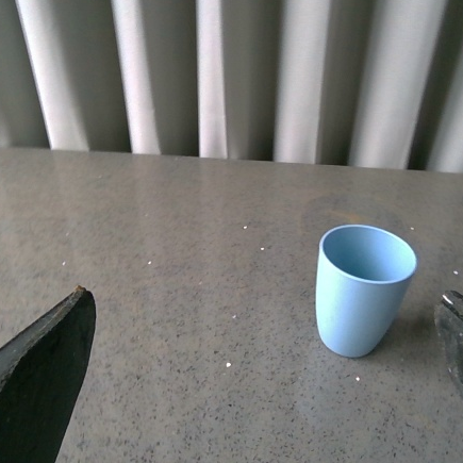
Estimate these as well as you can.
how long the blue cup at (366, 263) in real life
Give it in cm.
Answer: I'd guess 11.6 cm.
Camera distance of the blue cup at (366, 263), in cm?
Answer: Its depth is about 39.1 cm.
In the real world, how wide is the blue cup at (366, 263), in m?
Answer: Best guess: 0.069 m.
